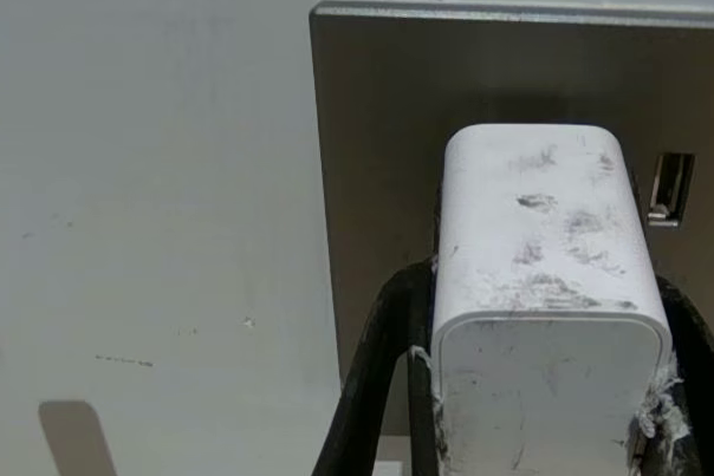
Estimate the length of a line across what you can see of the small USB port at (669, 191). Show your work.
True size ≈ 1.3 cm
Edges: (662, 226), (678, 152)
Size in pixels = sqrt((678 - 662)^2 + (226 - 152)^2) = 76 px
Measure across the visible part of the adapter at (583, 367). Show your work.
True size ≈ 3.1 cm
Edges: (429, 367), (670, 367)
Size in pixels = 670 - 429 = 241 px
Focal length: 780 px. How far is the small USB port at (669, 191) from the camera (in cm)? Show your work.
Depth = focal length * true size / size in pixels = 780 * 1.3 / 76 = 13.3 cm
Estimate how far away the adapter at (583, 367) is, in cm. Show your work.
Depth = focal length * true size / size in pixels = 780 * 3.1 / 241 = 10.0 cm
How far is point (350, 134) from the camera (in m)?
0.132
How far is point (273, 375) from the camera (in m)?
0.165
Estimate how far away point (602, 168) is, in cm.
11.7
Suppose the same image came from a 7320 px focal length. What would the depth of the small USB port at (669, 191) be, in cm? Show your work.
Depth = focal length * true size / size in pixels = 7320 * 1.3 / 76 = 125.2 cm
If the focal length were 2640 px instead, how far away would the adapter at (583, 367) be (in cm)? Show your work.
Depth = focal length * true size / size in pixels = 2640 * 3.1 / 241 = 34.0 cm
